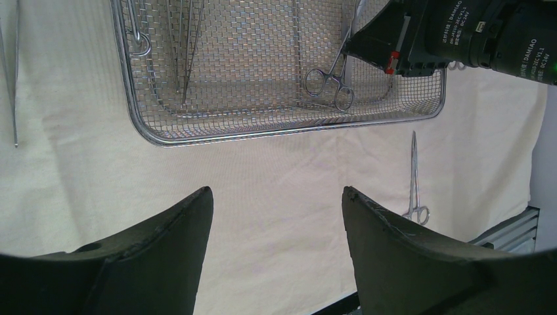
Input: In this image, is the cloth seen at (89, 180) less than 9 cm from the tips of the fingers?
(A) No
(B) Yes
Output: A
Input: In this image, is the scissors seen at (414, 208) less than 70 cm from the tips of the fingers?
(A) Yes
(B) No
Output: A
